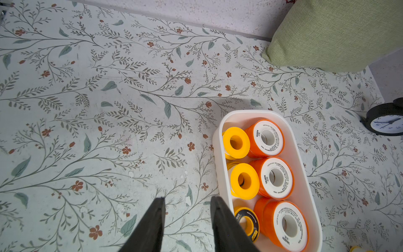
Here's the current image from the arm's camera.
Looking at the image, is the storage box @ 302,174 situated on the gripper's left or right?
Right!
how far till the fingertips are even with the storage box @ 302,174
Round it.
Around 5 in forward.
